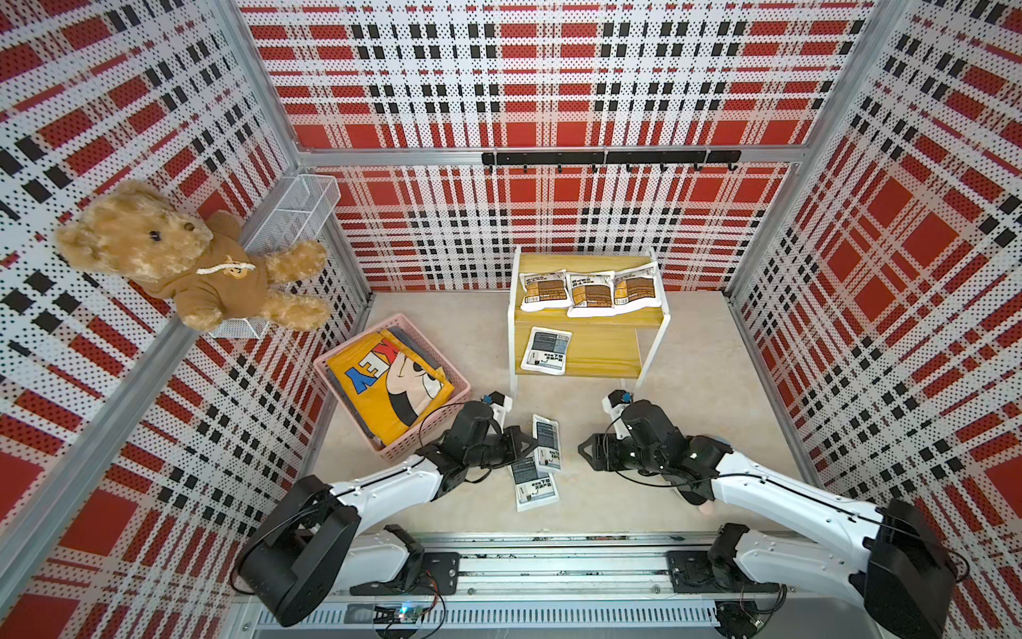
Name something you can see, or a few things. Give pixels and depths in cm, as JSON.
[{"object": "black hook rail", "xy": [696, 158], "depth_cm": 90.6}, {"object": "brown teddy bear", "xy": [209, 269], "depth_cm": 55.6}]
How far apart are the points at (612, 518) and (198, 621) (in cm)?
75.0
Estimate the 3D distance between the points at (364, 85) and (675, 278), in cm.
98.1
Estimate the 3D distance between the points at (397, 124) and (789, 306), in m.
1.066
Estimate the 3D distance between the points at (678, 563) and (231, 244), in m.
0.961
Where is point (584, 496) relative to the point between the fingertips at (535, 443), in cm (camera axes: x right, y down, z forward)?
10.4, 10.8, -1.5
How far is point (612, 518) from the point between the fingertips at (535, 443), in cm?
22.1
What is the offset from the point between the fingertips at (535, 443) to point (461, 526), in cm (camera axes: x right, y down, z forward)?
-15.5, 16.1, -3.5
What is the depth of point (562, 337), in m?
0.905
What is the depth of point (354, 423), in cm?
87.2
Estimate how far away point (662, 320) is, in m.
0.710
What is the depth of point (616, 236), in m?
1.142
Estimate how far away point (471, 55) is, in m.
0.773
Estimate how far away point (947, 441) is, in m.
0.633
